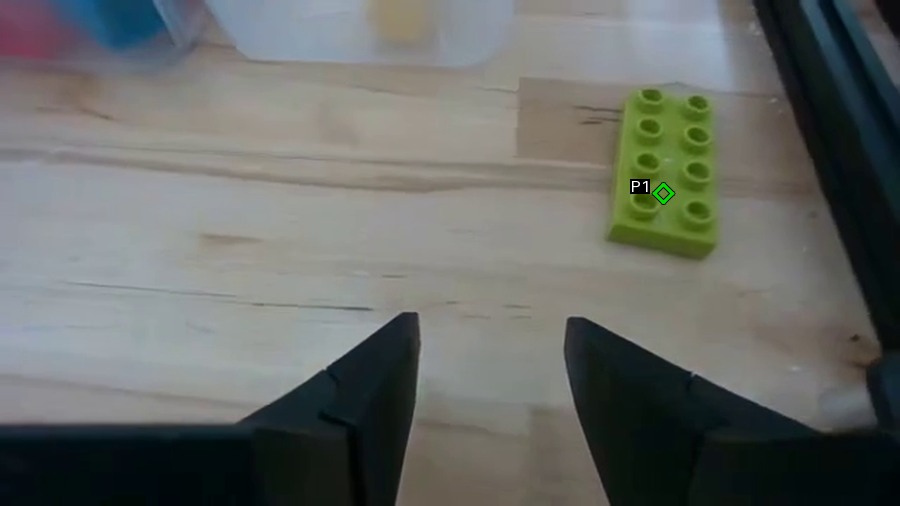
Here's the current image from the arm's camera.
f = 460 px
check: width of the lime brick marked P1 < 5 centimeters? yes
